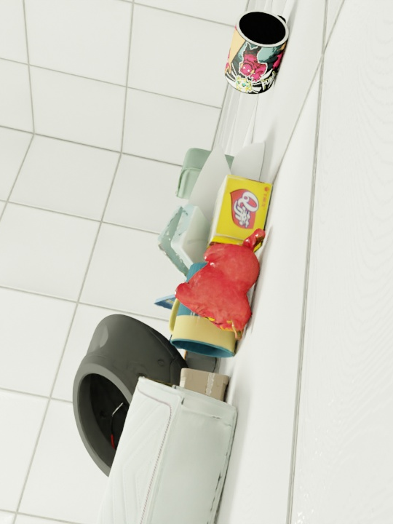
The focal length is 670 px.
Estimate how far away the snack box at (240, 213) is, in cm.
86.1
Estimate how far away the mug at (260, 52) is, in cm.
105.6
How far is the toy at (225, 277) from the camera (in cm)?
78.4
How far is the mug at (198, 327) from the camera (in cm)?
87.6
